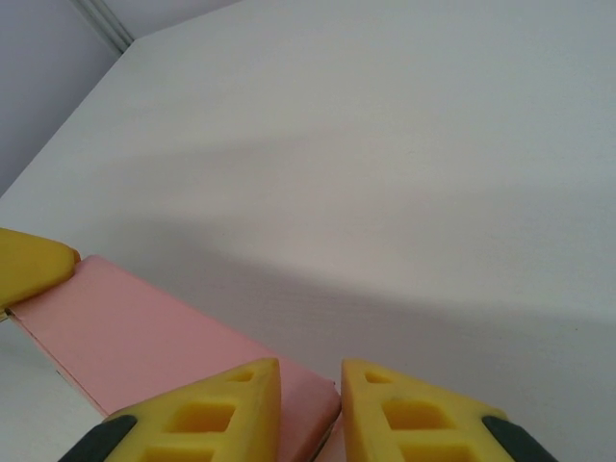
**What's the remaining forward stroke to the pink sheet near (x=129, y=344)? A rough figure will do.**
Approximately 3 centimeters.

**What's the lateral misalignment of the pink sheet relative to the jaws? A rough figure will do.**
Left 7 centimeters.

